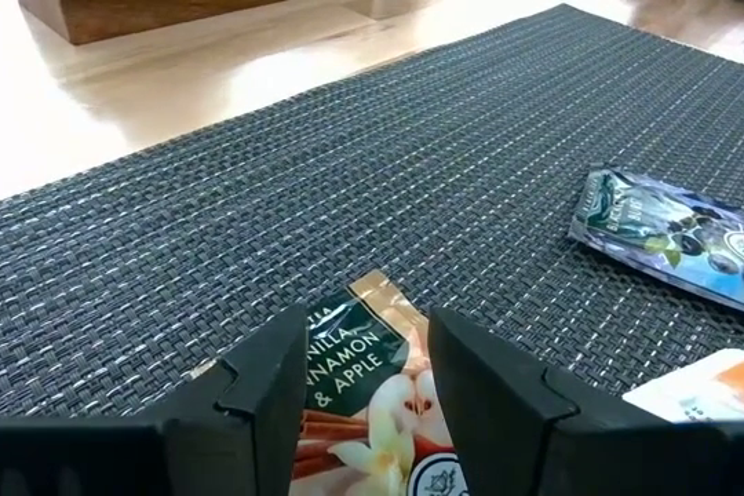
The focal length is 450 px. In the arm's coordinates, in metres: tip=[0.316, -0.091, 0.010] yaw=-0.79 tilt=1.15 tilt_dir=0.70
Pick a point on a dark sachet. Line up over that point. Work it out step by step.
Dark sachet: at (671, 248)
Going straight down, the gripper lands at: (358, 382)
Error right in the image ~ 0.119 m
Error up in the image ~ 0.055 m
Image right, in the arm's axes = (cos(yaw), sin(yaw)) = (cos(-0.79), sin(-0.79)) = (0.704, -0.710)
Image up, in the arm's axes = (-sin(yaw), cos(yaw)) = (0.710, 0.704)
Move = error right * image right + error up * image up = 0.119 * (0.704, -0.710) + 0.055 * (0.710, 0.704) = (0.123, -0.046) m
Goal = tip + move = (0.316, -0.091) + (0.123, -0.046) = (0.439, -0.137) m
Length of the move = sqrt(0.123**2 + (-0.046)**2) = 0.131 m
Lined up already (within 0.02 m)? 0.131 >= 0.02, so no
